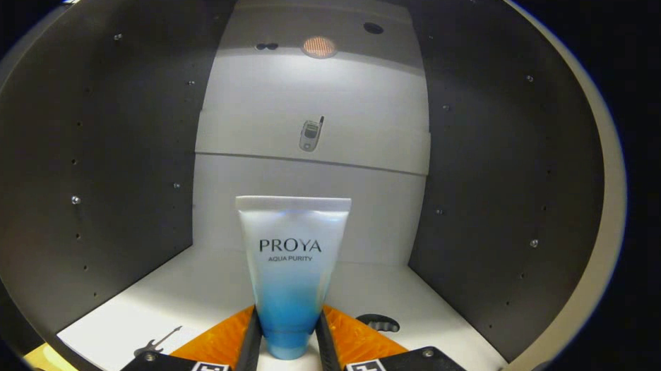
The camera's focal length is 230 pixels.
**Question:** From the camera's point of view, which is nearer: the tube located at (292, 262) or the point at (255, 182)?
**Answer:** The tube located at (292, 262)

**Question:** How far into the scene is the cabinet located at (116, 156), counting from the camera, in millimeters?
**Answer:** 131 millimeters

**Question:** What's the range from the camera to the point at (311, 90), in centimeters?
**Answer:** 29.8 centimeters

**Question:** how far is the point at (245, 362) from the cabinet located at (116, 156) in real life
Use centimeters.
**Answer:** 19.8 centimeters

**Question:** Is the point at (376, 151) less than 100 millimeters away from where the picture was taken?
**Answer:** Nope

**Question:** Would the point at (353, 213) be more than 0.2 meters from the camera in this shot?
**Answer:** Yep

